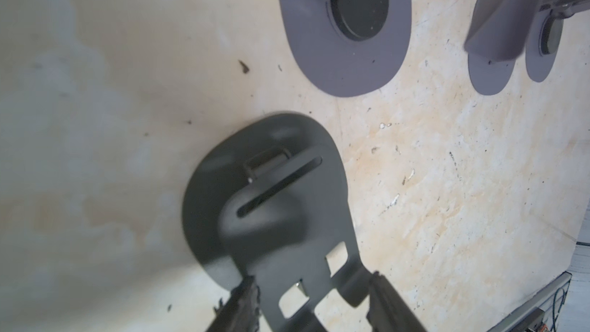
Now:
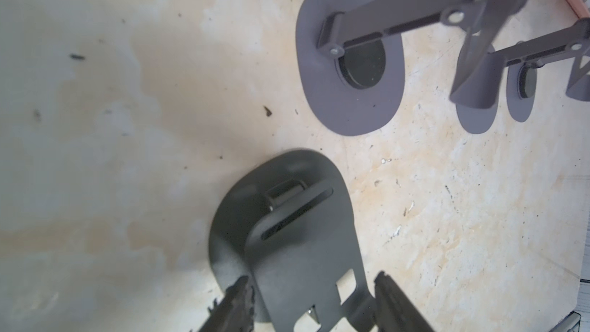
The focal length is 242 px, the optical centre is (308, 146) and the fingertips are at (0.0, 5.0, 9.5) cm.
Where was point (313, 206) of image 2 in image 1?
[300, 177]
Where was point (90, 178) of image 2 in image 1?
[26, 147]
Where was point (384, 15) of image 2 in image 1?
out of view
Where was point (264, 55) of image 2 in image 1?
out of view
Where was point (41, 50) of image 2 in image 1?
out of view
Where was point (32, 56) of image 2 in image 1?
out of view
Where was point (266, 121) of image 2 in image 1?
[243, 79]
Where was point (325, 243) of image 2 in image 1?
[314, 217]
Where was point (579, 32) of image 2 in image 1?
out of view
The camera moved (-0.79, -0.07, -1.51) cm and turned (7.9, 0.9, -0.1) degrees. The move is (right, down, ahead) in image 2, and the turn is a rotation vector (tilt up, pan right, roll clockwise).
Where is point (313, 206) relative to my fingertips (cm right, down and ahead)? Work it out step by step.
Same point in image 1: (300, 177)
Lens distortion: small
Corrected for the turn = (300, 177) rotated by (-7.9, -0.9, 0.1) degrees = (296, 212)
Shift in x = 296 - 313 = -17 px
Pixels from centre = 296 - 308 = -12 px
Depth = (focal length * move right - pixels from centre * move ahead) / shift = (242 * (-0.79) - (-12) * (-1.51)) / (-17) = (-191.18 - 18.12) / (-17) = -209.3 / (-17) = 12.3 cm
Right of the camera: about 0.3 cm
Down from the camera: about 2.8 cm
From the fingertips = (right, down, depth) - fingertips = (0.3, 2.8, 12.3) - (0.0, 5.0, 9.5) = (0.3, -2.2, 2.8) cm
Would closing now pinch that exact spot? no
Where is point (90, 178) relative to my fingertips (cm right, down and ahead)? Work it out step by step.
Same point in image 1: (26, 147)
Lens distortion: small
Corrected for the turn = (26, 147) rotated by (-7.9, -0.9, 0.1) degrees = (14, 180)
Shift in x = 14 - 90 = -76 px
Pixels from centre = 14 - 308 = -294 px
Depth = (focal length * move right - pixels from centre * move ahead) / shift = (242 * (-0.79) - (-294) * (-1.51)) / (-76) = (-191.18 - 443.94) / (-76) = -635.12 / (-76) = 8.4 cm
Right of the camera = (x - centre x) * depth / focal length = (90 - 308) * 8.4 / 242 = -7.6 cm
Down from the camera = (y - centre y) * depth / focal length = (178 - 146) * 8.4 / 242 = 1.1 cm
From the fingertips = (right, down, depth) - fingertips = (-7.6, 1.1, 8.4) - (0.0, 5.0, 9.5) = (-7.6, -3.9, -1.1) cm
Would closing now pinch that exact spot? no
